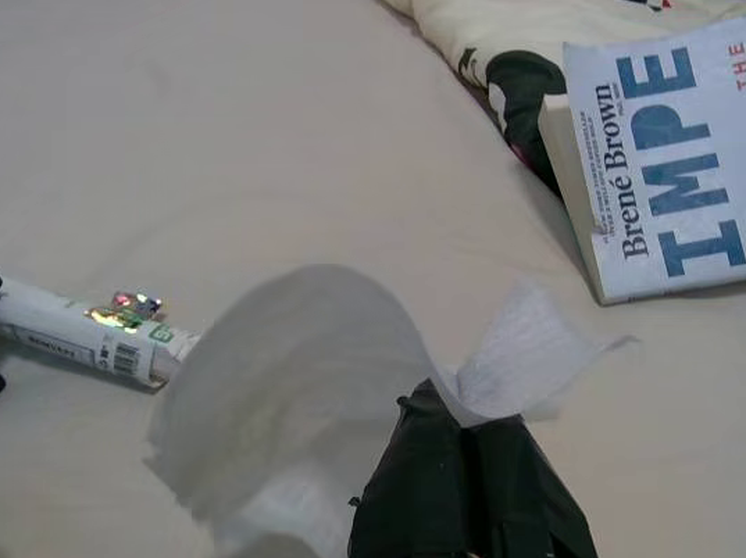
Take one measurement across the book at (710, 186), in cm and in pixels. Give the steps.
True size ≈ 13.8 cm
Edges: (681, 34), (729, 280)
Size in the image = √((729 - 681)² + (280 - 34)²) = 251 px
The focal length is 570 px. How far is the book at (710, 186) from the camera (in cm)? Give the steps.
Depth = focal length × true size / size in the image = 570 × 13.8 / 251 = 31.3 cm
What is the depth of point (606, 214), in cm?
29.2
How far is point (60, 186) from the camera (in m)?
0.309
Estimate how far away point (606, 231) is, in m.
0.291
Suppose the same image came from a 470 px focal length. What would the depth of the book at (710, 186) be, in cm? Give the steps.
Depth = focal length × true size / size in the image = 470 × 13.8 / 251 = 25.8 cm
